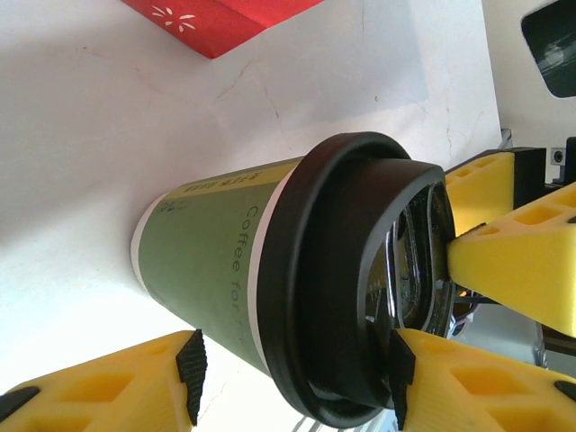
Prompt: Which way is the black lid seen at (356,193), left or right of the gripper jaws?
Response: The answer is right.

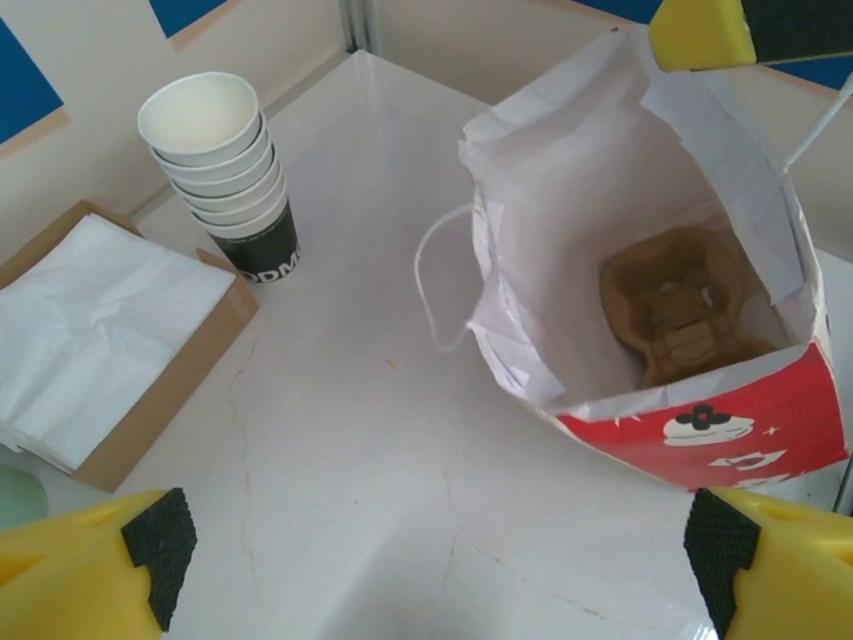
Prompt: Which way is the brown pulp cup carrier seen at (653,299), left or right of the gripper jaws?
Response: The answer is right.

